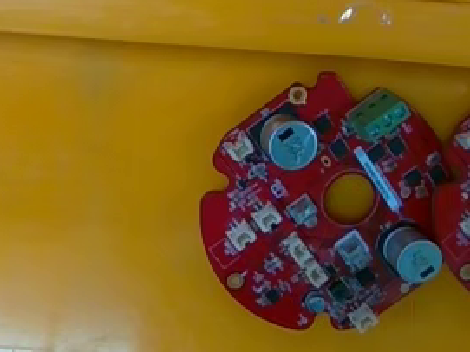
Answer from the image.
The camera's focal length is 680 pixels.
Please work out how wide the circuit board seen at <274, 243> is. (Unit: metres)
Answer: 0.078
